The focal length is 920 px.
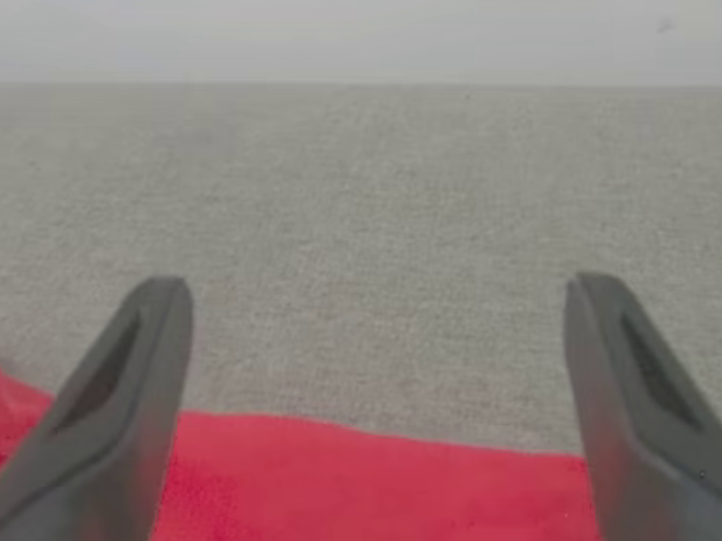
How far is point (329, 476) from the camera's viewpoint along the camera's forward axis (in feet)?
0.80

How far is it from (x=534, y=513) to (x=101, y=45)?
51.8 cm

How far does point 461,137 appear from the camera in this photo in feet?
1.24

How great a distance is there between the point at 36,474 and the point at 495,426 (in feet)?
0.64

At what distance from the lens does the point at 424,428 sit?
0.26m

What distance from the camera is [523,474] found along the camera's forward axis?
0.24 m

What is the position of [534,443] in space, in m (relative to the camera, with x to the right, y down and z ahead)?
(0.047, 0.046, 0.256)

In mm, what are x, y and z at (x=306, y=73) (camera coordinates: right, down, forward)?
(-37, -139, 638)

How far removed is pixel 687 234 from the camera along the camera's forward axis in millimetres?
319

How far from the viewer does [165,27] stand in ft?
2.06

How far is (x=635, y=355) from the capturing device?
0.312 ft

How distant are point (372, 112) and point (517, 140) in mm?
66

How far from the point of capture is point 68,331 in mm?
304

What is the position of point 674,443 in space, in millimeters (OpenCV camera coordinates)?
(28, 15, 85)

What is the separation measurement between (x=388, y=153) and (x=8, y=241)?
0.15 m

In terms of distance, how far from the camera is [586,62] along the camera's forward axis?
61.2 cm

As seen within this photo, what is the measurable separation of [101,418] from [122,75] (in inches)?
23.96

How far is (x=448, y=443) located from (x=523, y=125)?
16.9 cm
